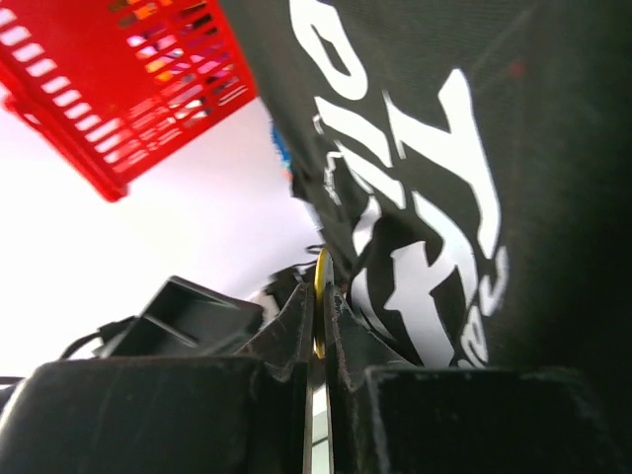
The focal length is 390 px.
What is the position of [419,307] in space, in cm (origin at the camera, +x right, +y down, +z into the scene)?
(2.9, 2.0, 12.0)

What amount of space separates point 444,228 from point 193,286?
0.462 feet

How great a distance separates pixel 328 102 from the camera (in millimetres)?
149

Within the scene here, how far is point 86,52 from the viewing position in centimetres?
39.2

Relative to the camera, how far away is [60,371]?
0.109 ft

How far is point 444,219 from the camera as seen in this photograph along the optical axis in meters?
0.097

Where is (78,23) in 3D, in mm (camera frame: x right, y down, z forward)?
(-240, -215, 375)

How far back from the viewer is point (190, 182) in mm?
843

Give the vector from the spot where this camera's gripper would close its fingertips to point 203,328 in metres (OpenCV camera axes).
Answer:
(-0.055, 0.022, 0.032)

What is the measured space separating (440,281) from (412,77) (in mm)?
59

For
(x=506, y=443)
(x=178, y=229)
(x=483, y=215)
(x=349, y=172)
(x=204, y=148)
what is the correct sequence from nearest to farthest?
(x=506, y=443)
(x=483, y=215)
(x=349, y=172)
(x=204, y=148)
(x=178, y=229)

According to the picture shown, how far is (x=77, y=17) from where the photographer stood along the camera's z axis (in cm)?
37.3

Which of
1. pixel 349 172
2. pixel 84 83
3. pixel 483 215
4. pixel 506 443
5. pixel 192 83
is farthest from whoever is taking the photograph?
pixel 192 83

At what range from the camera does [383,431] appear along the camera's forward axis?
0.101 ft

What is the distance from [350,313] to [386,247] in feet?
0.135

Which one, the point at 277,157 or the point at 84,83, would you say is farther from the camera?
the point at 277,157

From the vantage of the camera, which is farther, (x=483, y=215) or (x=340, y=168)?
(x=340, y=168)

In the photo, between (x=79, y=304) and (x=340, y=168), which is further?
(x=79, y=304)

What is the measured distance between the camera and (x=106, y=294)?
2.763 ft

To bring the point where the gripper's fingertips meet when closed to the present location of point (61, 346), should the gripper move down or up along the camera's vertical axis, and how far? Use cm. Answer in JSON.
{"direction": "down", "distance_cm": 20.1}

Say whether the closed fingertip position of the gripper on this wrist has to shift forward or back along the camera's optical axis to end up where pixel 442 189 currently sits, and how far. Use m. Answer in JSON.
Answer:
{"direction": "back", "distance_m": 0.061}

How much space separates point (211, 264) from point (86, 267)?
0.898 ft

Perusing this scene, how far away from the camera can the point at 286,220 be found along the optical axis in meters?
0.993

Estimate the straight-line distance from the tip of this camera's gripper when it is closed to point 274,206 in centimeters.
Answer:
82.0

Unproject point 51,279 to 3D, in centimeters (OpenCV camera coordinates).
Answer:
(-54.7, 7.4, 77.2)

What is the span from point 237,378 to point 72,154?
49.8cm

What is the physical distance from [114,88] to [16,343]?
0.645m
